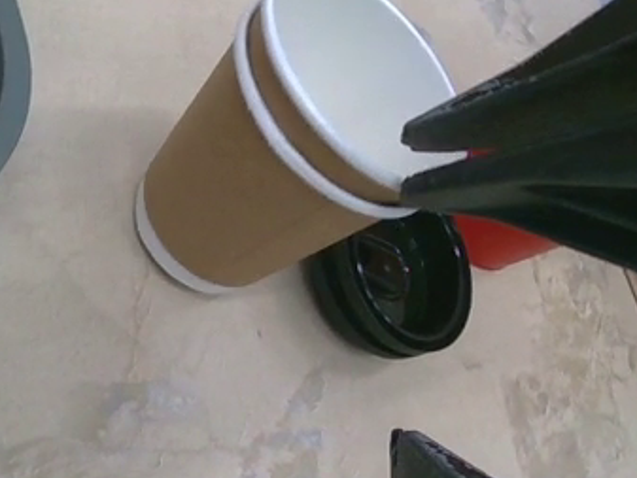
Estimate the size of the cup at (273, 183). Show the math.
True span ≈ 12.7 cm
Endpoints: (193, 288), (402, 17)
Span in the image = √((402 − 193)² + (288 − 17)²) = 342 px
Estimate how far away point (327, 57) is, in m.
0.261
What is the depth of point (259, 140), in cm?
22.7
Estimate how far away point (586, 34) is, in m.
0.174
